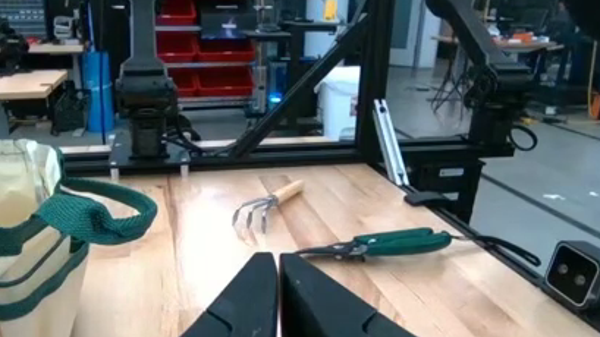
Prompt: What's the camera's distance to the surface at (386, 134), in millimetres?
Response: Somewhere near 768 millimetres.

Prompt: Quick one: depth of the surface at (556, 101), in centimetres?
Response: 439.3 centimetres or so.

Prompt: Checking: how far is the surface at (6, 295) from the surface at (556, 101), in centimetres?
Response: Straight line: 481.0 centimetres.

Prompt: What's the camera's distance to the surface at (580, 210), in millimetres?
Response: It's roughly 2552 millimetres from the lens.

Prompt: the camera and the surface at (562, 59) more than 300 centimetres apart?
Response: Yes

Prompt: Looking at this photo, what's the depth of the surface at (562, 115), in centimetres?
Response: About 450.5 centimetres from the camera.

